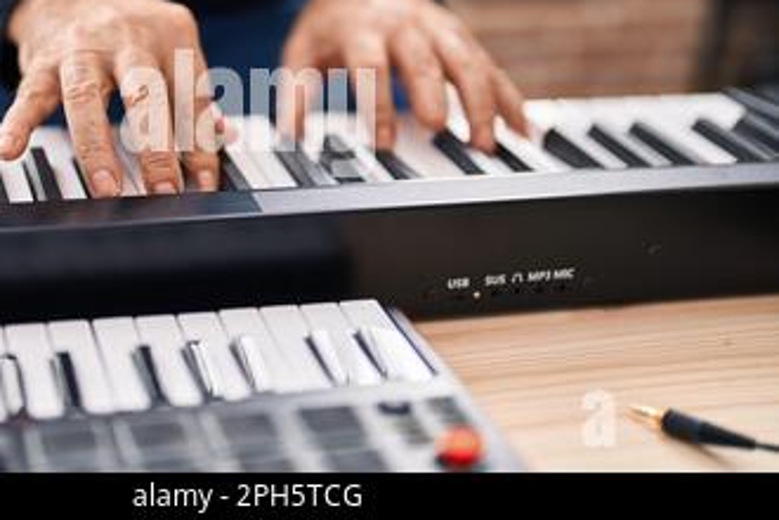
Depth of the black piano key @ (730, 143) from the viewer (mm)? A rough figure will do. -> 1138
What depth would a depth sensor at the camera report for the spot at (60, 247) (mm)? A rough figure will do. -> 989
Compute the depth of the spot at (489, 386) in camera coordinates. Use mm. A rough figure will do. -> 992
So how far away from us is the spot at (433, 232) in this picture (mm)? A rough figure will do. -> 1037
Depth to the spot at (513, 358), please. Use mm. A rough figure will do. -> 1022
